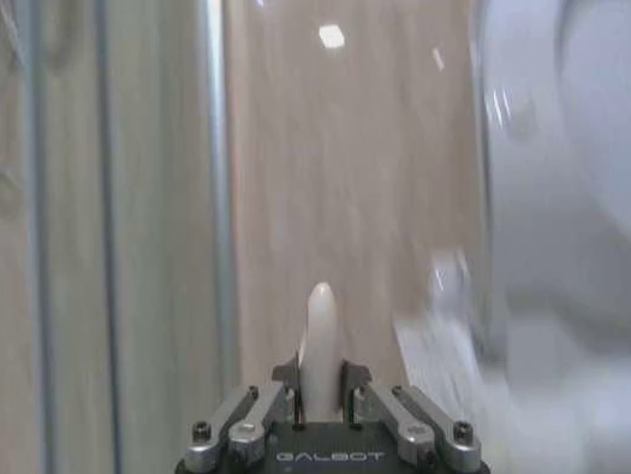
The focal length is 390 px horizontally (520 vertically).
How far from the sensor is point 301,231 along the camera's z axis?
0.77 meters

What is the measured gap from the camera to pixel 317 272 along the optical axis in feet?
2.48

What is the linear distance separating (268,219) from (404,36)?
0.39m

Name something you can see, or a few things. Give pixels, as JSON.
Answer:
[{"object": "toilet brush", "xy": [319, 329]}]

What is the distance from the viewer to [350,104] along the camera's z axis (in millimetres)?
794

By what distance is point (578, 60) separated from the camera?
53.7 centimetres

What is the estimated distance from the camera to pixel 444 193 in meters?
0.76

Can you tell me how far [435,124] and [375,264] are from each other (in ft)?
0.78

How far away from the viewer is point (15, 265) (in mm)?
821

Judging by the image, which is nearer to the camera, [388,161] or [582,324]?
[582,324]

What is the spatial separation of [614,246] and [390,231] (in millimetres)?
384

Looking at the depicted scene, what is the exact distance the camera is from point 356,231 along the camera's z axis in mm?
762

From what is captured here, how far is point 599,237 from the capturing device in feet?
1.41

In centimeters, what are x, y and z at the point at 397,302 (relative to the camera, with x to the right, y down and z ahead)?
(15.3, 9.4, 74.4)

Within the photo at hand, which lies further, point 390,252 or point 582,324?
point 390,252

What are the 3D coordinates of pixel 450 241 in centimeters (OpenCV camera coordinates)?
(25.3, 0.7, 74.6)

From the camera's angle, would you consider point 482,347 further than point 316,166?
No

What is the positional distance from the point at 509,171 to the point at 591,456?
23.7cm
